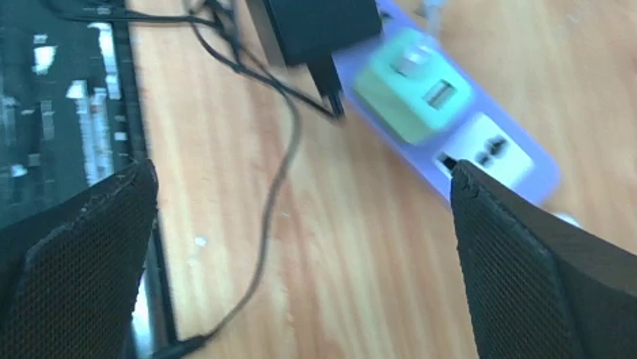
### If the robot's leftward approach in the camera view was meant to end in line with the purple power strip at x=537, y=182, which error did it make, overshot or stopped short?
overshot

### Reading the photo left to right like a line of English text, do you come to the purple power strip at x=537, y=182 before or after the photo's centre?
after

